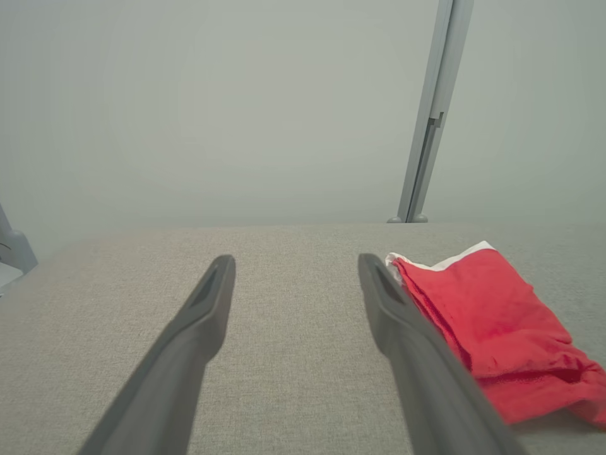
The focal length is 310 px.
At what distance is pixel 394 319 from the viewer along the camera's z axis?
3.04 inches

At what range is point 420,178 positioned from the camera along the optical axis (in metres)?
0.81

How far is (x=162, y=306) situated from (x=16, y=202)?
66.4 centimetres

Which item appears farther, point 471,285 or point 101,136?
point 101,136

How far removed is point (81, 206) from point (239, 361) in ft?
2.24

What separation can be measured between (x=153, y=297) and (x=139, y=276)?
2.08 inches

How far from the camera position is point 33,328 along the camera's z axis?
0.30 meters

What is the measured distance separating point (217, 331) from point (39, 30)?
0.78 m

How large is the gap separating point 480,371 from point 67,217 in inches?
34.82

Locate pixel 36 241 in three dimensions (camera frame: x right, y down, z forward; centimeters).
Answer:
(-67.3, 3.4, 75.7)

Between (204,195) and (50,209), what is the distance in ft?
1.21

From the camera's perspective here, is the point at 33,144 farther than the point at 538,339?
Yes

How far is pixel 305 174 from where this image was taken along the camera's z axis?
29.79 inches

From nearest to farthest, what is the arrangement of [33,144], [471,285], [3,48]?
[471,285], [3,48], [33,144]

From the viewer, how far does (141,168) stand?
704mm

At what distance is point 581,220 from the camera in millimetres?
876

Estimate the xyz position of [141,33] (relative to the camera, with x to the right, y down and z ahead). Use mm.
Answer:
(-307, -370, 587)

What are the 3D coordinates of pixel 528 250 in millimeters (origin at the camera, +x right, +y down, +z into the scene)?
(336, 34, 448)

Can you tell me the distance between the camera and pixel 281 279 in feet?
1.19

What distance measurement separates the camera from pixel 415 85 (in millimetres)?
692

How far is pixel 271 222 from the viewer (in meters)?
0.80

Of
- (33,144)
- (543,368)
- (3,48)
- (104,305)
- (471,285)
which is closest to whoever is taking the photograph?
(543,368)

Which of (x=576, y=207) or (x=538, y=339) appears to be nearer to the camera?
(x=538, y=339)
